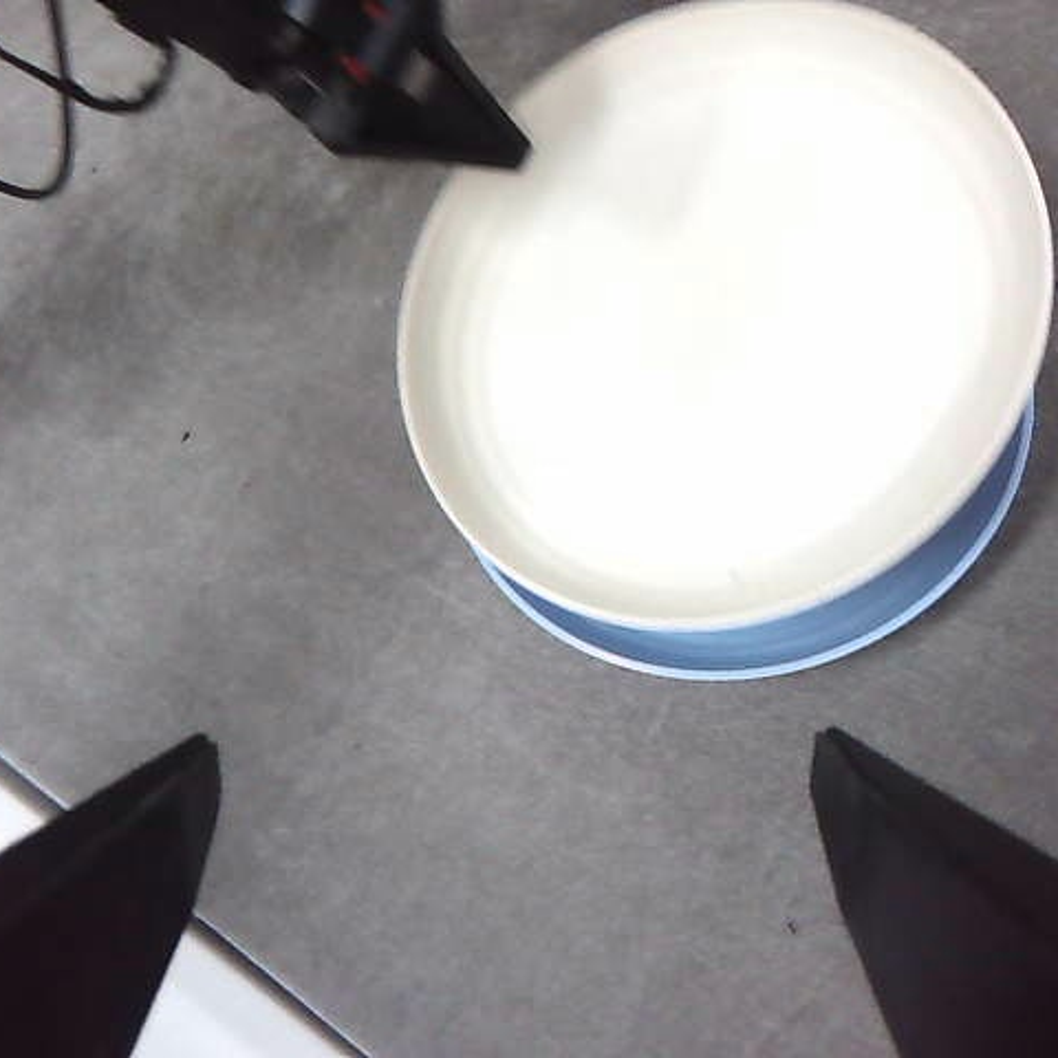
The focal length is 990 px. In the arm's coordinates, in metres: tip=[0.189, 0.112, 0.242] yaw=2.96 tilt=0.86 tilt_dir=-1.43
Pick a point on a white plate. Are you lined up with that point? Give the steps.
White plate: at (721, 351)
Spot straight below the gripper: (745, 900)
Offset right in the picture ≈ 0.013 m (as if seen from straight overhead; perspective puts the point's pixel left of the landing spot)
Offset up in the picture ≈ 0.166 m
Picture right, in the arm's axes = (cos(yaw), sin(yaw)) = (cos(2.96), sin(2.96)) = (-0.984, 0.181)
Picture up, in the arm's axes = (-sin(yaw), cos(yaw)) = (-0.181, -0.984)
Move = offset right × picture right + offset up × picture up = 0.013 × (-0.984, 0.181) + 0.166 × (-0.181, -0.984) = (-0.043, -0.161) m
New position = tip + move = (0.189, 0.112) + (-0.043, -0.161) = (0.146, -0.049) m
Distance to move = √((-0.043)² + (-0.161)²) = 0.167 m
Lined up (within 0.02 m)? 0.167 ≥ 0.02, so no
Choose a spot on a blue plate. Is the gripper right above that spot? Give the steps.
Blue plate: at (834, 629)
Spot straight below the gripper: (745, 900)
Offset right in the picture ≈ 0.038 m
Offset up in the picture ≈ 0.078 m
Picture right, in the arm's axes = (cos(yaw), sin(yaw)) = (cos(2.96), sin(2.96)) = (-0.984, 0.181)
Picture up, in the arm's axes = (-sin(yaw), cos(yaw)) = (-0.181, -0.984)
Move = offset right × picture right + offset up × picture up = 0.038 × (-0.984, 0.181) + 0.078 × (-0.181, -0.984) = (-0.052, -0.070) m
New position = tip + move = (0.189, 0.112) + (-0.052, -0.070) = (0.137, 0.042) m
Distance to move = √((-0.052)² + (-0.070)²) = 0.087 m
Lined up (within 0.02 m)? 0.087 ≥ 0.02, so no
